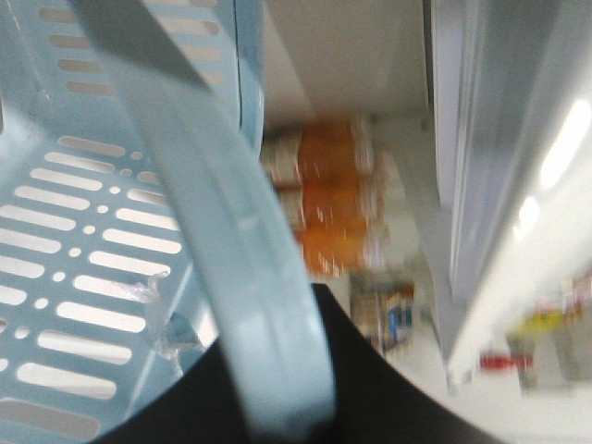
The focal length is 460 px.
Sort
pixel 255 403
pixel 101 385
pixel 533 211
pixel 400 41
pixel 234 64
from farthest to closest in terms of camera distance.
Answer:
pixel 400 41 > pixel 234 64 > pixel 101 385 > pixel 533 211 > pixel 255 403

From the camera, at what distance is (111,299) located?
256 mm

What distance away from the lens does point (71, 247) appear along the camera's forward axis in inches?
10.87

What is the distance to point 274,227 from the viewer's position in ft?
0.250

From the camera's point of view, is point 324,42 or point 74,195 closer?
point 74,195

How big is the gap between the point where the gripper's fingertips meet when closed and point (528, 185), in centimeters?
9.3

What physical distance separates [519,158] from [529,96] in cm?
2.0

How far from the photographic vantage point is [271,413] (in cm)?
6.8

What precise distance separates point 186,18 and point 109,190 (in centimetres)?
12.4

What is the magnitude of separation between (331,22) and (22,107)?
13.33 inches

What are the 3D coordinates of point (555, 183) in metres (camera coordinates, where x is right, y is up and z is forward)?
(0.082, 0.006, 0.140)

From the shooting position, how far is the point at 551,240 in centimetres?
17.0

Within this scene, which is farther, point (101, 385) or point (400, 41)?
point (400, 41)

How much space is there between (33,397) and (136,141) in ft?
0.607

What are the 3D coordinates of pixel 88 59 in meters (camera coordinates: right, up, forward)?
(-0.139, 0.102, 0.324)

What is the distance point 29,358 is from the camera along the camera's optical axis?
0.226m

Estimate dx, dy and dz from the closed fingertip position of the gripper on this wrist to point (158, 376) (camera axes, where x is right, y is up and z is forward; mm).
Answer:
(-64, -56, 110)

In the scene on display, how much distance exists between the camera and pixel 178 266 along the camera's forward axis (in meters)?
0.276

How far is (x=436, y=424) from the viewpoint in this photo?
62 mm

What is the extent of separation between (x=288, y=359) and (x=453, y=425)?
0.090 feet

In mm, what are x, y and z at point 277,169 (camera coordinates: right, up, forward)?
(-10, 47, 625)

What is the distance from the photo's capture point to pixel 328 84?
24.33 inches

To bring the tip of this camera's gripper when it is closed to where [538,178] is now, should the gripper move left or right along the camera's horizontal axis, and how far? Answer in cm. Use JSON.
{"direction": "right", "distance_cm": 7.9}

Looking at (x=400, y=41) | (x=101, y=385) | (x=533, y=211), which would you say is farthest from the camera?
(x=400, y=41)

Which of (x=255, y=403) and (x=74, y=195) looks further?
(x=74, y=195)

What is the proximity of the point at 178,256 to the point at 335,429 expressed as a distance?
9.14 inches

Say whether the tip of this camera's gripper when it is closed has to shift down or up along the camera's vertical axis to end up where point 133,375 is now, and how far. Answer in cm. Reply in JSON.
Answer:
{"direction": "down", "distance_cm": 5.5}
